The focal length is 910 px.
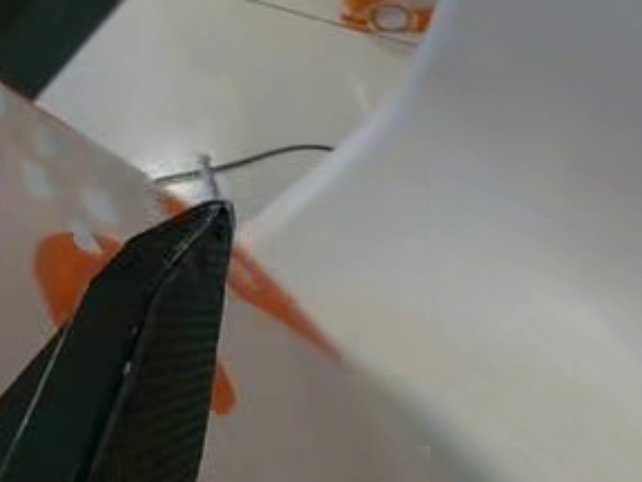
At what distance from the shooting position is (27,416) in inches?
3.12

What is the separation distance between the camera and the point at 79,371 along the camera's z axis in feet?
0.269

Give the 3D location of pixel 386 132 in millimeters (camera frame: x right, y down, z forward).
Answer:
(39, -67, 558)

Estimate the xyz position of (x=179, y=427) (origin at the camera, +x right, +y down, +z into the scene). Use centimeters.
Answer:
(-1.3, 1.7, 9.2)

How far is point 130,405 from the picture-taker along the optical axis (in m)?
0.081

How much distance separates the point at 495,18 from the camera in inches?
17.95

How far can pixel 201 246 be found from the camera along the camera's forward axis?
4.07 inches

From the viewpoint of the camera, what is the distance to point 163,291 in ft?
0.300

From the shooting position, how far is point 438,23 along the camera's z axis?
1.616 ft

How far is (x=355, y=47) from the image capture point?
49.41 inches

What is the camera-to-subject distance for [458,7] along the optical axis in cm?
47.2
